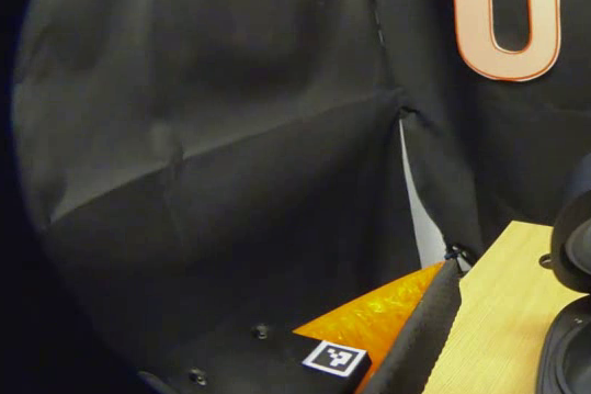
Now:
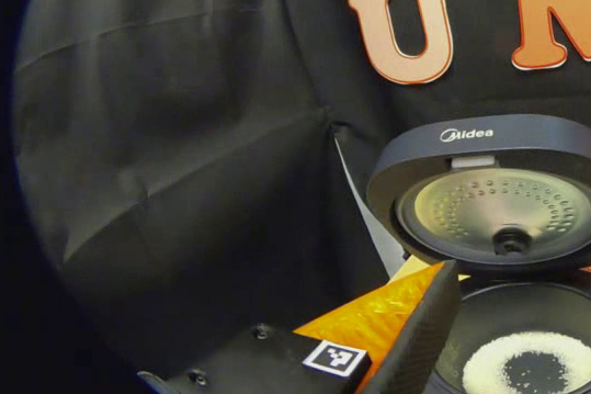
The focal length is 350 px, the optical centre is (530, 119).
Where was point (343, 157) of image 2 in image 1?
[405, 146]
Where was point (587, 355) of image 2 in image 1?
out of view
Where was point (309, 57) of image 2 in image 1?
[388, 36]
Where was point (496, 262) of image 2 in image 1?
out of view
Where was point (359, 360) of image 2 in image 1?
on the gripper
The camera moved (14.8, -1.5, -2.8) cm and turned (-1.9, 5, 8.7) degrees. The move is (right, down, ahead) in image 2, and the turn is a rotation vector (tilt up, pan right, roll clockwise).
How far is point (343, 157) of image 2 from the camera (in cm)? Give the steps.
Same point in image 1: (405, 146)
Lens distortion: too large to triangulate
Estimated depth ≈ 102.7 cm
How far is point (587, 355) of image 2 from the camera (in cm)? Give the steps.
Same point in image 1: out of view, so can't triangulate
Estimated depth ≈ 32.1 cm
